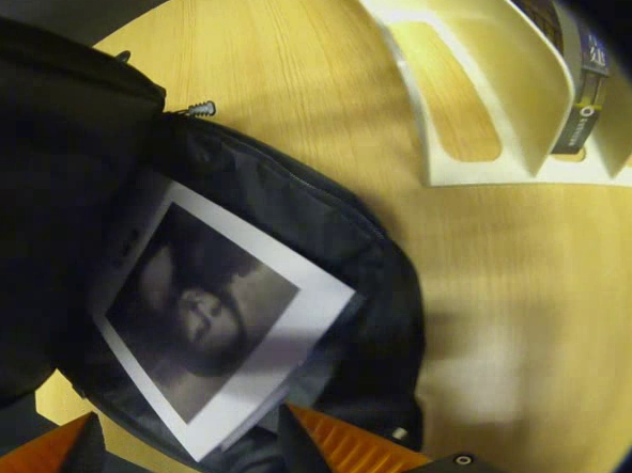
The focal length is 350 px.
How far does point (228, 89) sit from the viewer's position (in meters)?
0.34

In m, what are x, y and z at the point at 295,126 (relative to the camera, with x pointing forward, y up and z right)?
(0.300, 0.111, -0.011)

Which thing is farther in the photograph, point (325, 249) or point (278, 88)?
point (278, 88)

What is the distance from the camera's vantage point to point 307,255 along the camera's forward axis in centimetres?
23.4

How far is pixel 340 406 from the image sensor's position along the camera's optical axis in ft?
0.70

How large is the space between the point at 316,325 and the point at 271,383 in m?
0.06

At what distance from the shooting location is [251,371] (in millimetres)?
224

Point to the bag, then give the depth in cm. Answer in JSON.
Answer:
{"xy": [341, 233], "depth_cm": 23.3}

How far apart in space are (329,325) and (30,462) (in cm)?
18.7

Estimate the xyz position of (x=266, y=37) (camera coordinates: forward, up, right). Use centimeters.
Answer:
(33.5, 25.6, -2.7)

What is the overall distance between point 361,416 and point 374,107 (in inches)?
10.42

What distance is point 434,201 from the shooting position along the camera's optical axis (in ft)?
0.81

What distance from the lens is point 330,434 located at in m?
0.12

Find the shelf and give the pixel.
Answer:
(481, 63)

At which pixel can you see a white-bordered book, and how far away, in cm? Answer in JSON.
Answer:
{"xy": [222, 325], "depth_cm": 23.4}

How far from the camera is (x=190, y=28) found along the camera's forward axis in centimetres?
38.8

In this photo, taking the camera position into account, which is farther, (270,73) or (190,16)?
(190,16)

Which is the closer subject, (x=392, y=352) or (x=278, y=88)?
(x=392, y=352)

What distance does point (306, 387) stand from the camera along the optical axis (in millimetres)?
219

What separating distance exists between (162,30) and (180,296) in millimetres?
468
